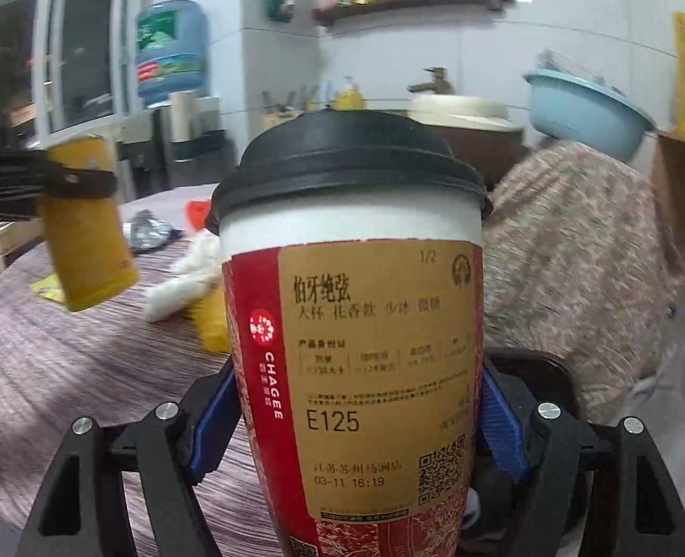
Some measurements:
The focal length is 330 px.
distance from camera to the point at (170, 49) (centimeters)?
The camera is 77.5 cm from the point at (170, 49).
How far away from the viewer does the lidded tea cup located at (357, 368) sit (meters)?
Depth: 0.068 m.
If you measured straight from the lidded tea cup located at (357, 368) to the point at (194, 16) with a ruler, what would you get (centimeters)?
~128.7 cm
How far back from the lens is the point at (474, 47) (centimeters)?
The camera is 78.6 cm from the point at (474, 47).
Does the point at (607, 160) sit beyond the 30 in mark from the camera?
No
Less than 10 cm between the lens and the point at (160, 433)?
Yes
